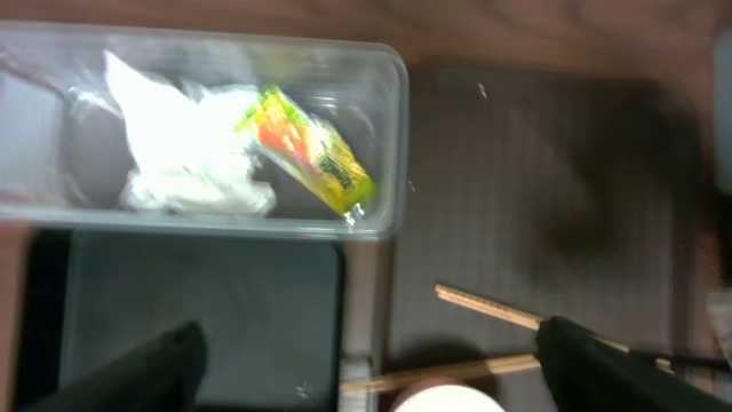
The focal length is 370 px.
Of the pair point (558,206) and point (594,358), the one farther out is point (558,206).
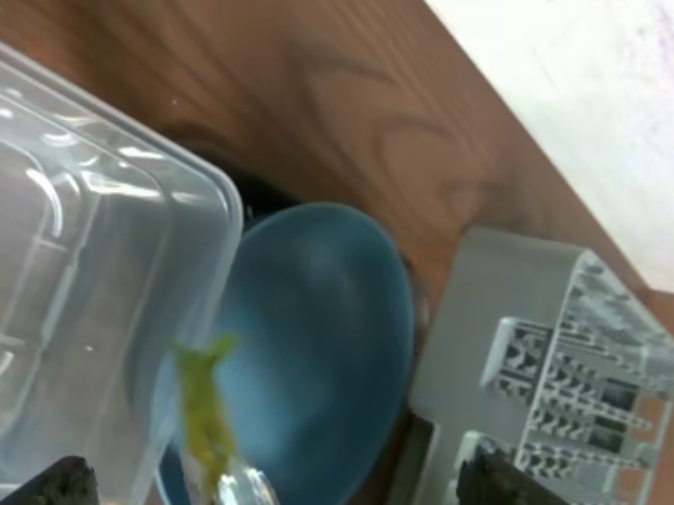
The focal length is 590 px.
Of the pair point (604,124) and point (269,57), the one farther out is point (604,124).
